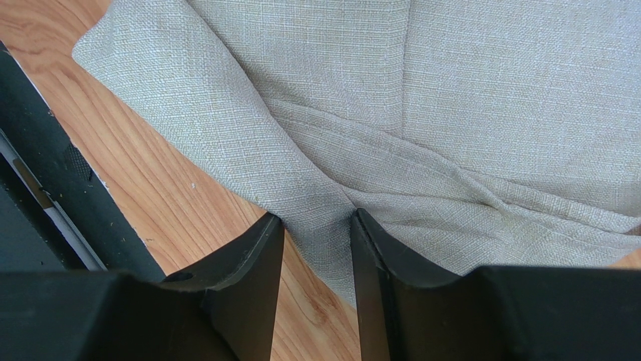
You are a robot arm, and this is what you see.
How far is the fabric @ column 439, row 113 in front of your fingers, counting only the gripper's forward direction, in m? ~0.039 meters
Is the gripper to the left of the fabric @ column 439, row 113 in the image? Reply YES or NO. YES
